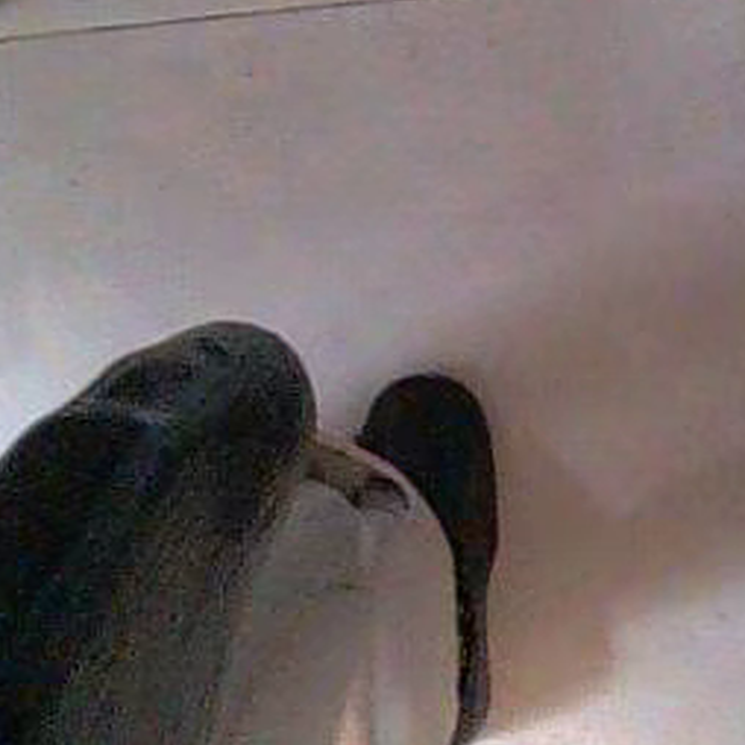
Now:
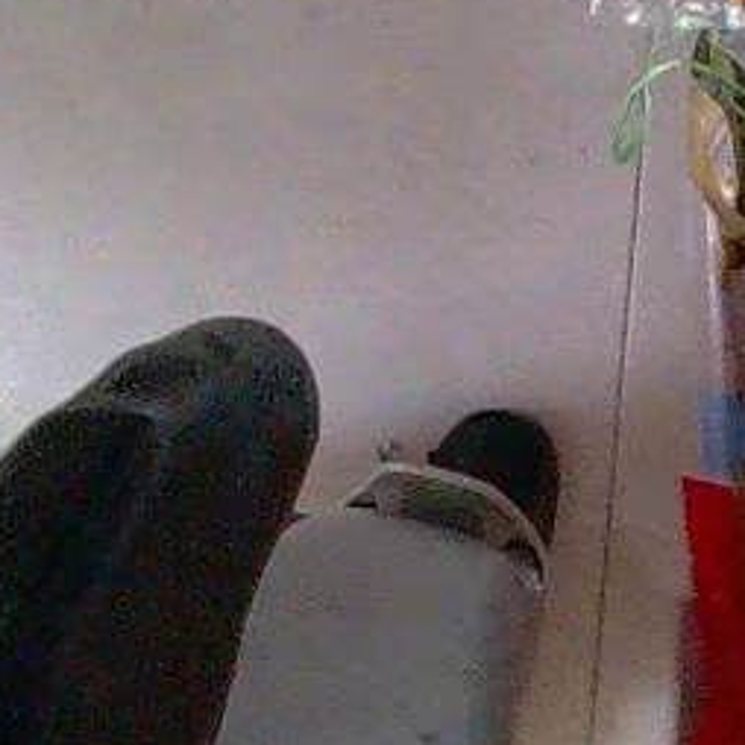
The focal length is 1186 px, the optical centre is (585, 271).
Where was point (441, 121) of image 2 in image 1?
[566, 132]
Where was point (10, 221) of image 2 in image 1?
[161, 315]
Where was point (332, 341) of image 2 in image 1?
[500, 368]
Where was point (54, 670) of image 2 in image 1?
on the gripper
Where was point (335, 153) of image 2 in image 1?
[468, 184]
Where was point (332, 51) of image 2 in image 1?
[444, 83]
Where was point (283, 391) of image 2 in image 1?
on the gripper
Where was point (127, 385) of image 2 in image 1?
on the gripper
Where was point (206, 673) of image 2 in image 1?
on the gripper
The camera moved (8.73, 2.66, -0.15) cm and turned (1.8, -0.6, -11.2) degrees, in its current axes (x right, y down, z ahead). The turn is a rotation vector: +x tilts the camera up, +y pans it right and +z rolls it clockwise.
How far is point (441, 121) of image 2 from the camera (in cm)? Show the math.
Match in image 1: (566, 132)
Lens distortion: small
With the camera's turn undone = (566, 132) rotated by (-1.8, 0.6, 11.2) degrees = (602, 170)
Parallax in x = 602 - 441 = 161 px
Pixels from centre = 602 - 585 = 17 px
Depth = (focal length * move right - pixels from centre * move ahead) / parallax = (1186 * 8.73 - 17 * (-0.15)) / 161 = (10353.78 - (-2.55)) / 161 = 10356.33 / 161 = 64.3 cm
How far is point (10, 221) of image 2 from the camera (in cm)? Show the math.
Match in image 1: (161, 315)
Lens distortion: small
With the camera's turn undone = (161, 315) rotated by (-1.8, 0.6, 11.2) degrees = (171, 270)
Parallax in x = 171 - 10 = 161 px
Pixels from centre = 171 - 585 = -414 px
Depth = (focal length * move right - pixels from centre * move ahead) / parallax = (1186 * 8.73 - (-414) * (-0.15)) / 161 = (10353.78 - 62.1) / 161 = 10291.68 / 161 = 63.9 cm
